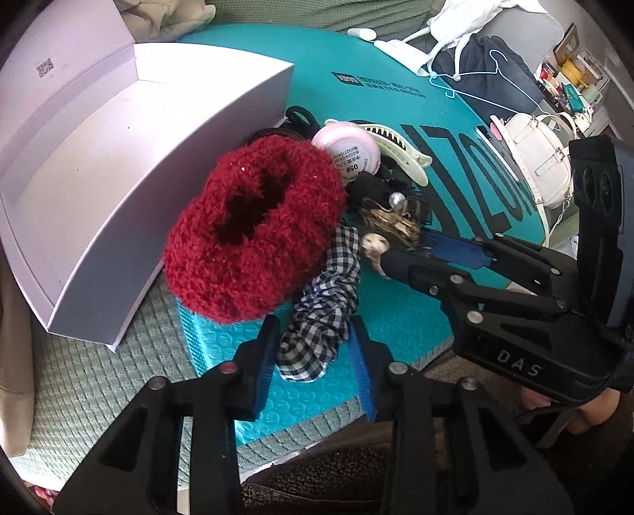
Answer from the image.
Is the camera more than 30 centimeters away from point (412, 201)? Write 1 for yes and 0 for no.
0
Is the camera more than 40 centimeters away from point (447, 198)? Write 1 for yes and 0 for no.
0
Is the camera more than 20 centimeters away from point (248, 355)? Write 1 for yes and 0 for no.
0
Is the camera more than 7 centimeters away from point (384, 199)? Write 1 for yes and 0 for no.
1
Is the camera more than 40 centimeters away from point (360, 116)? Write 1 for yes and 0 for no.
0
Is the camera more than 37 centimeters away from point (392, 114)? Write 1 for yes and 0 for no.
0
